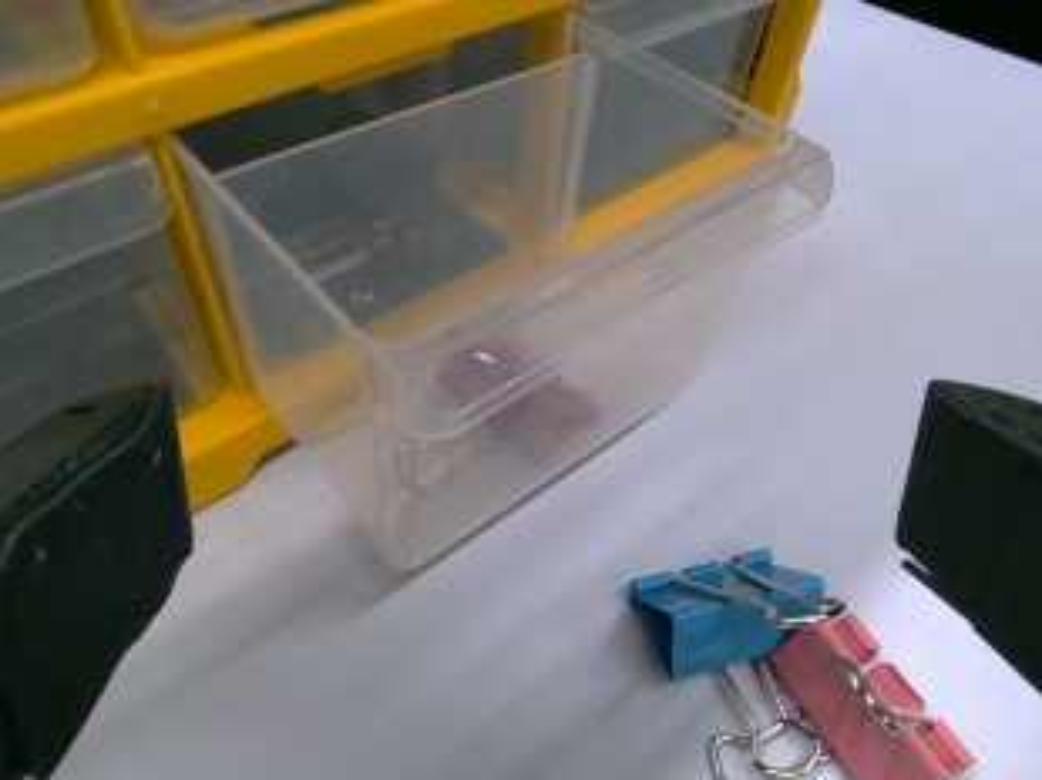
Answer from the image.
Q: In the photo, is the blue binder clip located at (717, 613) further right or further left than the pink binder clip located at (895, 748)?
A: left
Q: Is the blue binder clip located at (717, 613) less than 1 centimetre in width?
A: no
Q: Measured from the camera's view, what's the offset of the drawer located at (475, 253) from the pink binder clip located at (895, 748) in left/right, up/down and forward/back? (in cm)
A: left 9.5 centimetres / up 12.2 centimetres / forward 6.1 centimetres
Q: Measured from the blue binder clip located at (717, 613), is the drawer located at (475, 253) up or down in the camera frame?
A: up
